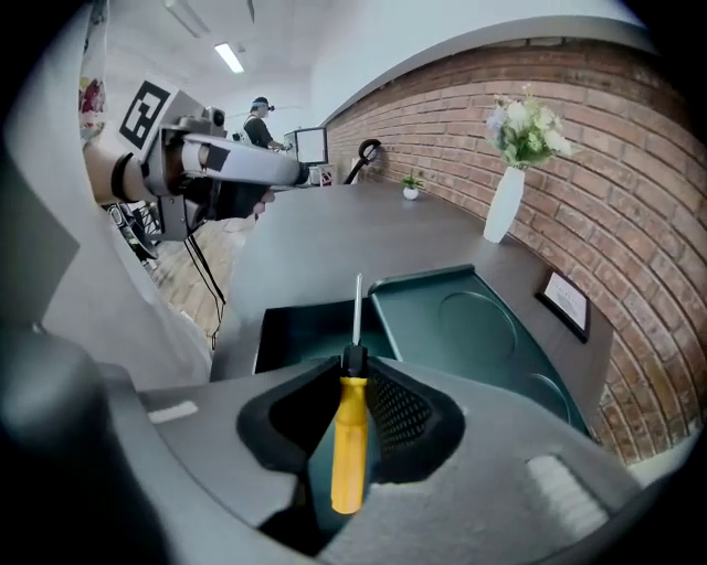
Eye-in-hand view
Question: What's the camera depth reading for pixel [381, 234]?
Answer: 16.2 inches

Question: Can you measure pixel [249, 209] to the open dark-green box at [305, 329]?
Answer: 6.2 inches

Question: Is the open dark-green box at [305, 329] nearer than 20 inches to the camera or not? (Y/N)
Answer: Y

Question: Need the closer of pixel [476, 290] and pixel [263, 260] to the camera.
Answer: Pixel [476, 290]

Question: How much more remote from the camera is pixel [366, 174] than pixel [249, 209]?
Answer: 49.9 inches

Question: please estimate depth for pixel [278, 202]
Answer: 26.2 inches

